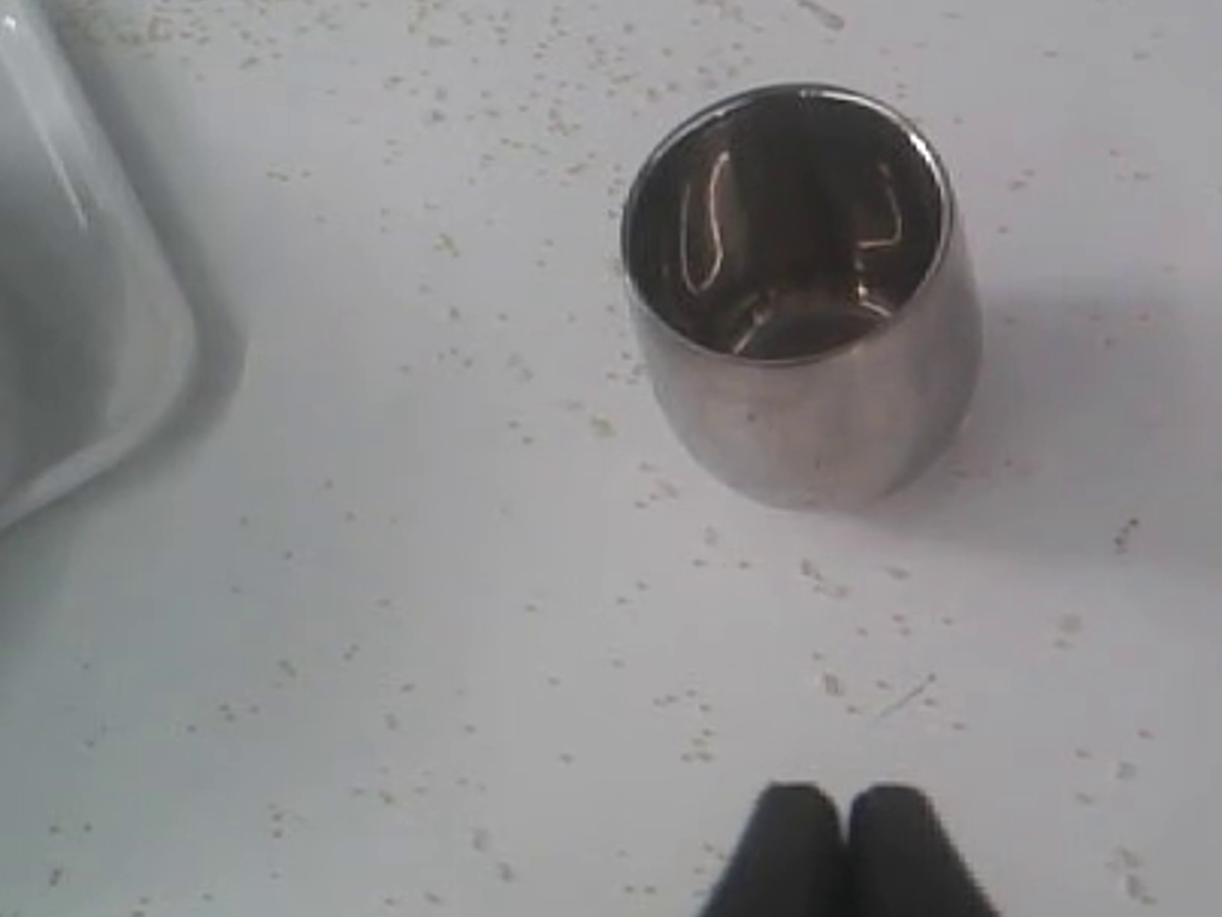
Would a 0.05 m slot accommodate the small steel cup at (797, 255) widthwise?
Nope.

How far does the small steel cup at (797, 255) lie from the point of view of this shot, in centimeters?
Its depth is about 35.5 cm.

